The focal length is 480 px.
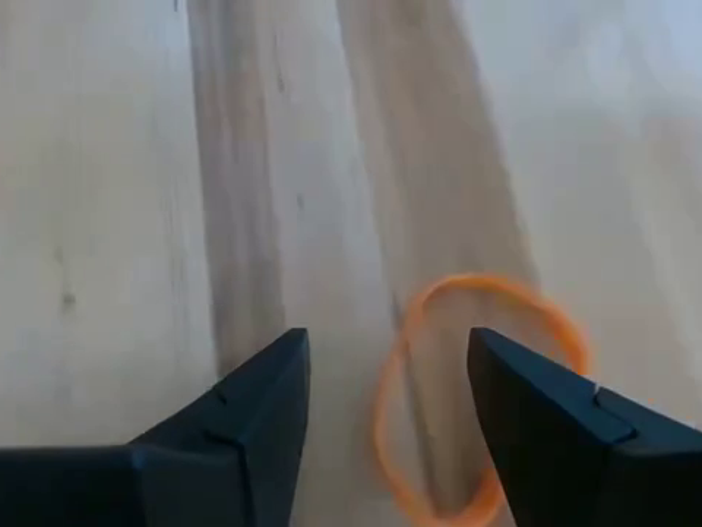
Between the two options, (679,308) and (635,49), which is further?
(635,49)

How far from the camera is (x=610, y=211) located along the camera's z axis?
0.147 meters

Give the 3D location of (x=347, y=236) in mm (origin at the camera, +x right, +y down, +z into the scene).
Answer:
(-1, -7, 124)

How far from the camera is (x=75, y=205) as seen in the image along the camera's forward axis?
0.111m

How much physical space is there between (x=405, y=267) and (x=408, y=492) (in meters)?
0.054

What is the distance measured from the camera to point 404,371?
0.117 meters

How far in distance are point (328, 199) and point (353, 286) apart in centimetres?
2.4

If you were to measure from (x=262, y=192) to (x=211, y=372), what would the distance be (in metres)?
0.046

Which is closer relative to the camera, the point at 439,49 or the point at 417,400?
the point at 417,400

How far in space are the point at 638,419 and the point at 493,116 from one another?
0.350 ft

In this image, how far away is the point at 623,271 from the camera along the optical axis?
0.463ft

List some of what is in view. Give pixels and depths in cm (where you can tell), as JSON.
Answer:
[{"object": "orange band", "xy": [468, 280]}, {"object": "wood table", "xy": [51, 176], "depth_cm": 11.2}]

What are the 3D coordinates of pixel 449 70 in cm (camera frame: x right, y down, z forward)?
(3.1, -6.0, 14.8)

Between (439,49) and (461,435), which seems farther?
(439,49)

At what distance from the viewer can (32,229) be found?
108 millimetres

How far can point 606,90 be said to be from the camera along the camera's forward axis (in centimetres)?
16.2

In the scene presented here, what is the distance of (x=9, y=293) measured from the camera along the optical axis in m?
0.103

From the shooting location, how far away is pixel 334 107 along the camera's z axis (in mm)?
135
